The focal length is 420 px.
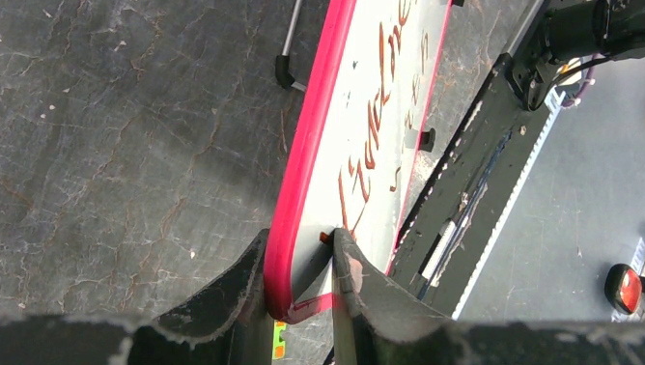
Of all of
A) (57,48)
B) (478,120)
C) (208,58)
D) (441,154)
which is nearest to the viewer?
(57,48)

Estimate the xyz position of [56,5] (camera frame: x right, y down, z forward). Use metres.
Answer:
(-0.163, -0.108, 0.248)

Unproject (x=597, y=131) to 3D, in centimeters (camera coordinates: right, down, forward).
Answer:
(40.5, -7.5, 62.7)

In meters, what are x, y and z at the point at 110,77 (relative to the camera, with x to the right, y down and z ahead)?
(-0.138, -0.068, 0.266)

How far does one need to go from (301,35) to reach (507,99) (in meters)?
0.29

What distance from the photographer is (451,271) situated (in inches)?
17.98

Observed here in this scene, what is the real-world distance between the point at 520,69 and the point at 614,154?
28.5 cm

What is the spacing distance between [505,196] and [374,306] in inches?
18.54

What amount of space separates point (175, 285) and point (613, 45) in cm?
50.5

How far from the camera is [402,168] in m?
0.29

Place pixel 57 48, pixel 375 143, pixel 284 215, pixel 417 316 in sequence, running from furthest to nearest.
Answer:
1. pixel 57 48
2. pixel 375 143
3. pixel 284 215
4. pixel 417 316

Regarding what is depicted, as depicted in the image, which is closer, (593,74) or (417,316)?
(417,316)

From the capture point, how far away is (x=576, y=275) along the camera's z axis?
0.61 metres

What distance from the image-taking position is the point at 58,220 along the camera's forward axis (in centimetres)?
25.3

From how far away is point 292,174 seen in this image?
102 mm

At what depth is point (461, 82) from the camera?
0.46m

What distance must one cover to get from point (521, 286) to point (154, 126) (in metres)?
0.48

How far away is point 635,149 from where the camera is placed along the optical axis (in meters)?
0.70

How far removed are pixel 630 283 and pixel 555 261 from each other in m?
0.19

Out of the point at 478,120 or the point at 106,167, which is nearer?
the point at 106,167

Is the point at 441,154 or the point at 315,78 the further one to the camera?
the point at 441,154

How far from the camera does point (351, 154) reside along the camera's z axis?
14.2 cm

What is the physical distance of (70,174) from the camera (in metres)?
0.26
